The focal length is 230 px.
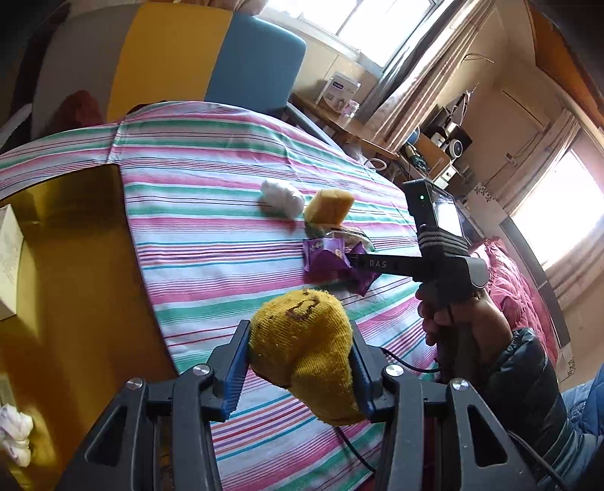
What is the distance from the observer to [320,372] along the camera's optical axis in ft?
0.268

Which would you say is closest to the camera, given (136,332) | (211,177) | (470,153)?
(136,332)

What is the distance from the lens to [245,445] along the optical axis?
0.454ft

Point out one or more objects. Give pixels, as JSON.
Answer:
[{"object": "dark puffy sleeve", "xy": [524, 363]}]

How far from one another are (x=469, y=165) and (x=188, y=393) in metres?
3.117

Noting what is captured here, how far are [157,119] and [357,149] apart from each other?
1.026m

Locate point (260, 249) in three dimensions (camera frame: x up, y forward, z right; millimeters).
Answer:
(17, 281, -45)

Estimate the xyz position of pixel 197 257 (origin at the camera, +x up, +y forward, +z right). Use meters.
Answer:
(0.006, 0.229, -0.105)

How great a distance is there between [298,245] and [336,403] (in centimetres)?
25.2

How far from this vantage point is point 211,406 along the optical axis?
0.199 ft

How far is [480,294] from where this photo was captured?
176mm

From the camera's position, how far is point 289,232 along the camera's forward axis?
329 millimetres

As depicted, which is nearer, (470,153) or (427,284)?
(427,284)

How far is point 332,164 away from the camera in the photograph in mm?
569

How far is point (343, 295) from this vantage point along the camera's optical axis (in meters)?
0.299

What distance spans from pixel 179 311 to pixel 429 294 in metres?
0.230

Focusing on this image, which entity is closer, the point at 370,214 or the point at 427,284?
the point at 427,284

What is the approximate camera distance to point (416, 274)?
7.71 inches
